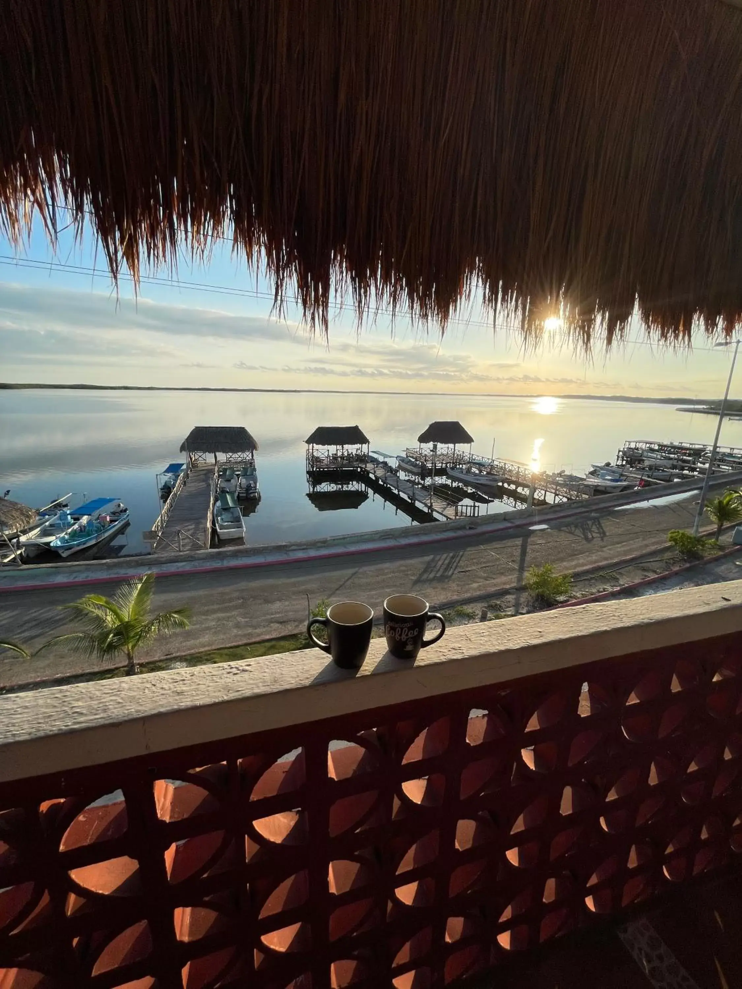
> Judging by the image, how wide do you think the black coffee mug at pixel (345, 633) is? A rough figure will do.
0.10 m
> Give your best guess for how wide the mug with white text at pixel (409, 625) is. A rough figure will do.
0.10 m
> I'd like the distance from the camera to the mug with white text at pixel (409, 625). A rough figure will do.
0.83 m
